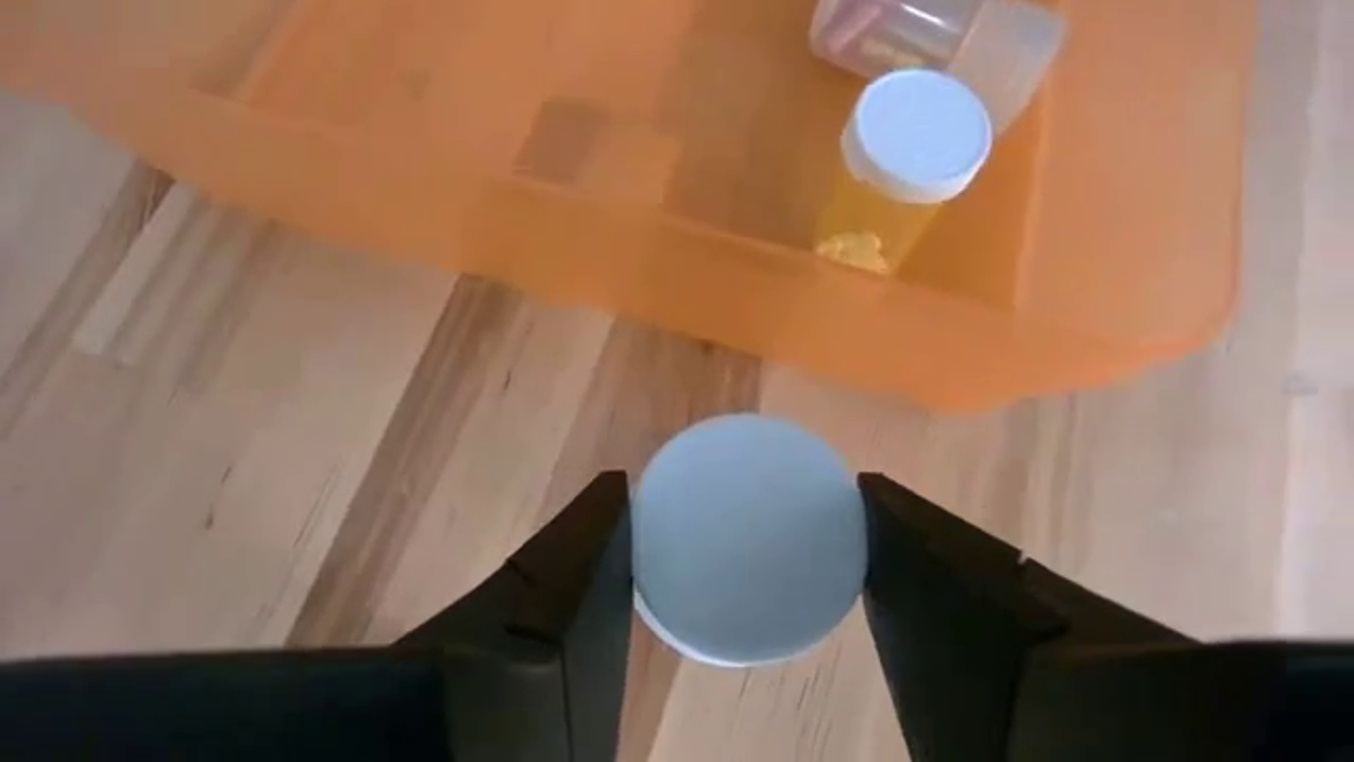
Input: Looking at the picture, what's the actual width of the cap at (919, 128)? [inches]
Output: The width of the cap at (919, 128) is 1.0 in.
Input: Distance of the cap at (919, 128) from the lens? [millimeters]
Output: The distance from the camera to the cap at (919, 128) is 129 mm.
